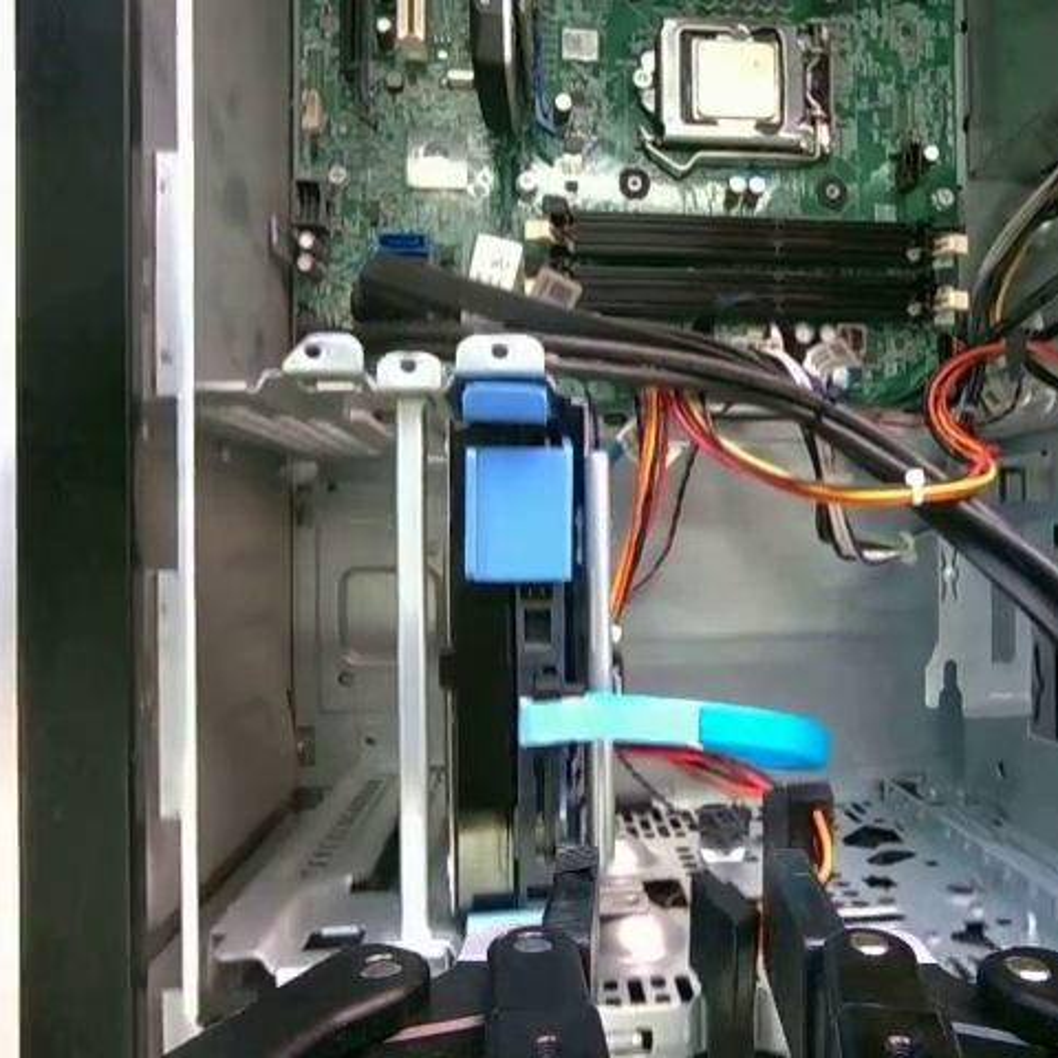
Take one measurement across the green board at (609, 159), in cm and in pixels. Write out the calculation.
True span ≈ 24.3 cm
Endpoints: (296, 159), (953, 159)
Span in the image = 953 - 296 = 657 px
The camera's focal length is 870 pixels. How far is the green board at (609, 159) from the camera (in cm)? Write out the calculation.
Distance = focal length × true span / span in the image = 870 × 24.3 / 657 = 32.2 cm
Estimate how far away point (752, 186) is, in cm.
31.7
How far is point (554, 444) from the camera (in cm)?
18.6
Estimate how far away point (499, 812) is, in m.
0.177
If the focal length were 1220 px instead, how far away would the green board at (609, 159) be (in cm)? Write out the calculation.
Distance = focal length × true span / span in the image = 1220 × 24.3 / 657 = 45.1 cm
